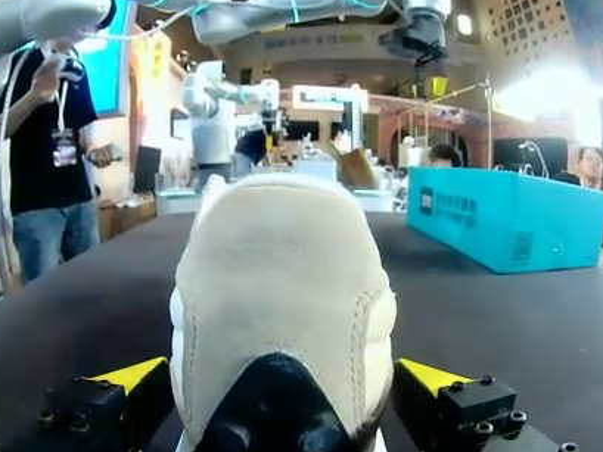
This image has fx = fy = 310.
Could you estimate how far the spot at (199, 75) is from the camera?
Answer: Roughly 50.4in.
Which would the camera see as farther away: the spot at (381, 228) or the spot at (140, 111)?
Answer: The spot at (140, 111).
Can you tell how far the spot at (416, 432) is from the camera?
Answer: Roughly 3.2in.
